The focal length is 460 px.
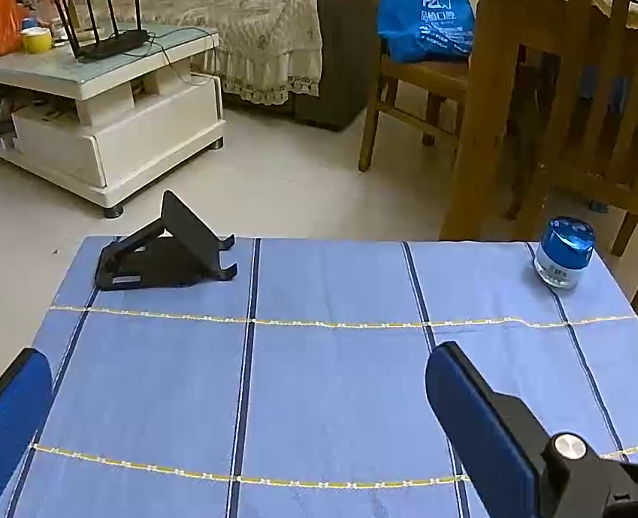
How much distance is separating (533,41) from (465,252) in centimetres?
52.9

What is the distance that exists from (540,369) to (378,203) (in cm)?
105.8

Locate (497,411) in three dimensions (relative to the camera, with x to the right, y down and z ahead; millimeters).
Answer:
(38, 32, 87)

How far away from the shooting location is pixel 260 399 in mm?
357

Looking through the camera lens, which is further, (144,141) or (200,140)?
(200,140)

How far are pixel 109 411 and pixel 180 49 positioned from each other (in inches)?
49.44

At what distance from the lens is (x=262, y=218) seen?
132.7 cm

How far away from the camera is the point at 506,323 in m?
0.432

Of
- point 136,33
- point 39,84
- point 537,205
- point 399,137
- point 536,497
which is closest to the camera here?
point 536,497

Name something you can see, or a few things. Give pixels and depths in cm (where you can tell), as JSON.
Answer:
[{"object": "white coffee table", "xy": [91, 95], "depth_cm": 105.4}, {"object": "blue striped tablecloth", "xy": [309, 418], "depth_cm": 34.6}, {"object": "shiny blue lid", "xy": [562, 253], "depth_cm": 45.3}, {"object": "black folding phone stand", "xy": [167, 247]}]

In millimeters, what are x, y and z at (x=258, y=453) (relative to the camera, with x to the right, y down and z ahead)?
(-40, 145, 320)

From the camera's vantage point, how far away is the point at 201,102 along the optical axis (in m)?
1.479

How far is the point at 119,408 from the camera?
33.5 centimetres

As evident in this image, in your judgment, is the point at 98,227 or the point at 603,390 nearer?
the point at 603,390

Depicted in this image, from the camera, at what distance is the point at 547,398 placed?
1.196 ft

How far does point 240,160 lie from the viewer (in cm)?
158.2

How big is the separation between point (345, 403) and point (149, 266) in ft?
0.806

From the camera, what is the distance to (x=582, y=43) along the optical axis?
26.58 inches
